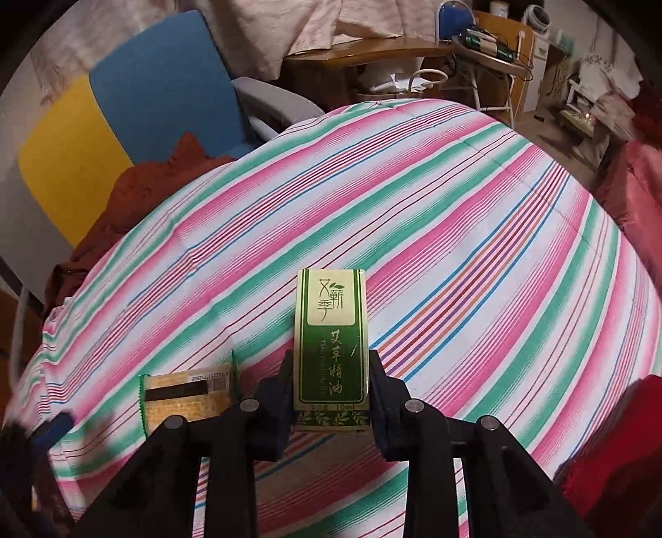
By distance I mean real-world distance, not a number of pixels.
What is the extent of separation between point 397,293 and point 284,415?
123 mm

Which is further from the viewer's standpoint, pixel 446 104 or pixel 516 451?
pixel 446 104

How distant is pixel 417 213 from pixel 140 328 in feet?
0.929

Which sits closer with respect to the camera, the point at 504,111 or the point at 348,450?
the point at 348,450

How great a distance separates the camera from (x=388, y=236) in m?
0.199

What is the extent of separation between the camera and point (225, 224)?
233mm

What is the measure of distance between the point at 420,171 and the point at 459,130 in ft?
0.414

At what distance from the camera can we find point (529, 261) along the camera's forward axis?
0.547ft

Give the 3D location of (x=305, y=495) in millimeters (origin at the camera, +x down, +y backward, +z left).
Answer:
(133, -125, 15)

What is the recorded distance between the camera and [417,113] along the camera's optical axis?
282mm

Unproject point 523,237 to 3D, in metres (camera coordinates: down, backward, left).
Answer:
(-0.047, -0.177, -0.174)

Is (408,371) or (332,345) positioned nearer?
(332,345)

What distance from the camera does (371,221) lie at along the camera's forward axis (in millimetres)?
208

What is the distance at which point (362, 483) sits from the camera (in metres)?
0.124

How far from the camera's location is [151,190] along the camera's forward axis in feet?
0.903

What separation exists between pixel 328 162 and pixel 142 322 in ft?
0.837

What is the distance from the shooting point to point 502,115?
1024 mm
